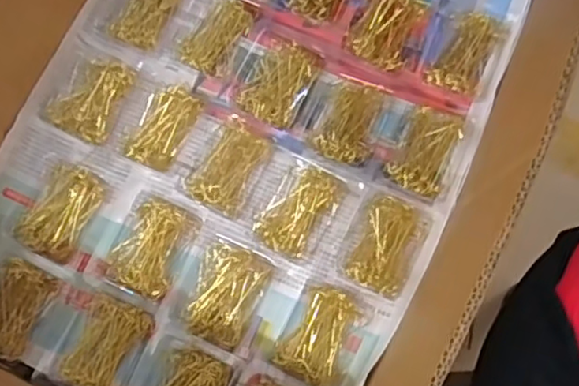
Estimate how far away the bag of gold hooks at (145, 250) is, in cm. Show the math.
Opposite edges: (171, 202), (129, 292)
Physical size ≈ 7.8 cm
Size in pixels = √((171 - 129)² + (292 - 202)²) = 99 px
Focal length ≈ 630 px
Distance from the camera = focal length × physical size / size in pixels = 630 × 7.8 / 99 = 49.6 cm
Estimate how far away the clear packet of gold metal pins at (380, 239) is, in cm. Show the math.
Opposite edges: (403, 200), (364, 289)
Physical size ≈ 7.5 cm
Size in pixels = √((403 - 364)² + (289 - 200)²) = 97 px
Distance from the camera = focal length × physical size / size in pixels = 630 × 7.5 / 97 = 48.7 cm
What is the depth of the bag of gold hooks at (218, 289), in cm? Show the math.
Opposite edges: (245, 247), (203, 342)
Physical size ≈ 8.0 cm
Size in pixels = √((245 - 203)² + (342 - 247)²) = 104 px
Distance from the camera = focal length × physical size / size in pixels = 630 × 8.0 / 104 = 48.5 cm
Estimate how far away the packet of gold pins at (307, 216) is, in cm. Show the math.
Opposite edges: (328, 169), (279, 258)
Physical size ≈ 7.9 cm
Size in pixels = √((328 - 279)² + (258 - 169)²) = 102 px
Distance from the camera = focal length × physical size / size in pixels = 630 × 7.9 / 102 = 48.8 cm
